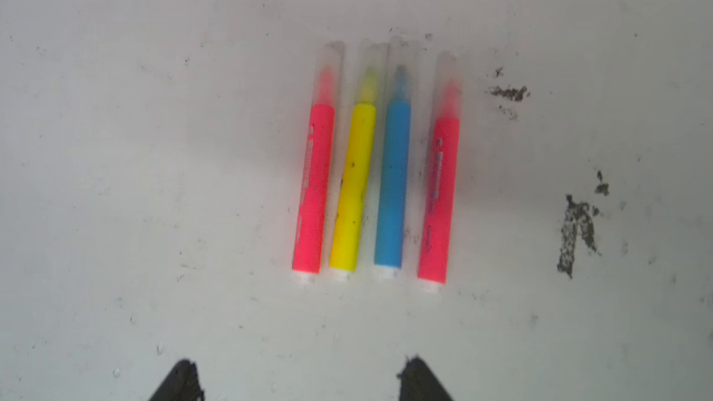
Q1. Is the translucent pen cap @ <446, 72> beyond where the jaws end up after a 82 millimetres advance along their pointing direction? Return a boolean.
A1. True

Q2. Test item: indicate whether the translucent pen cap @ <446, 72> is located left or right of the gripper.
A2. right

